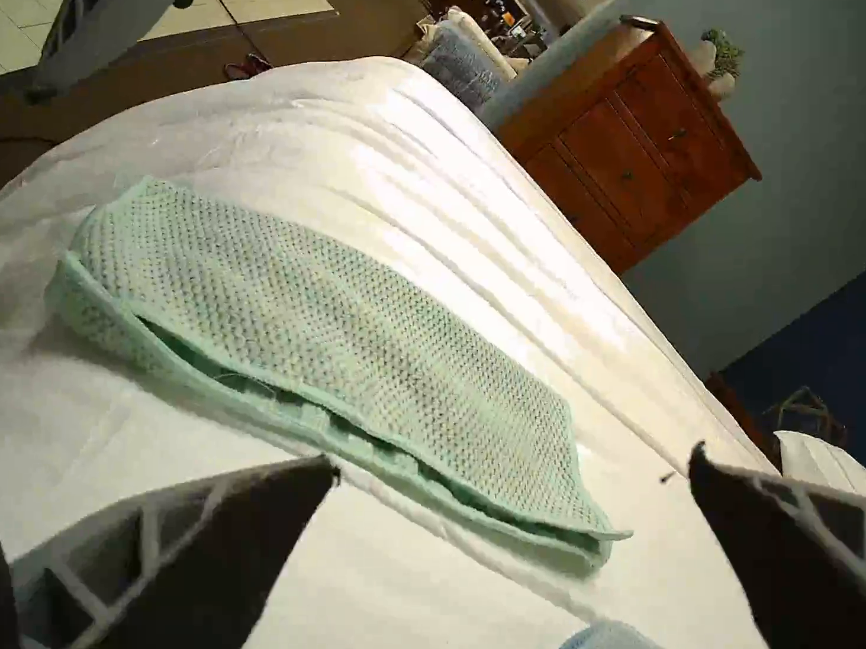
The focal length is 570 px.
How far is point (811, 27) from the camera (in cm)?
212.9
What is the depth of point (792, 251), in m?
2.63
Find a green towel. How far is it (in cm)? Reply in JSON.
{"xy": [234, 303], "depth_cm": 21.6}
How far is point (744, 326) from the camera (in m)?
2.82
